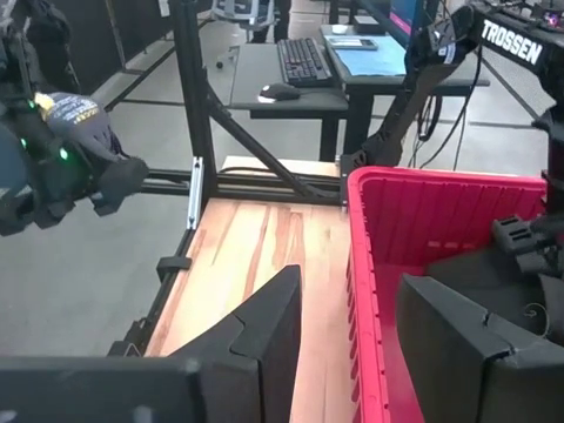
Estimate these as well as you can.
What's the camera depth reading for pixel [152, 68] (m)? Roughly 3.87 m.
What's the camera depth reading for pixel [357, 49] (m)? Roughly 1.29 m.
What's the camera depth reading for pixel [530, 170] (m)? Roughly 2.52 m.
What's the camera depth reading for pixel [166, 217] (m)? Roughly 2.17 m.
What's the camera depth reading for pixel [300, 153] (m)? Roughly 2.66 m.
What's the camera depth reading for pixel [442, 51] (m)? Roughly 0.53 m.
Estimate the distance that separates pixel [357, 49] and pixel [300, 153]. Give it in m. Roughly 1.39 m.
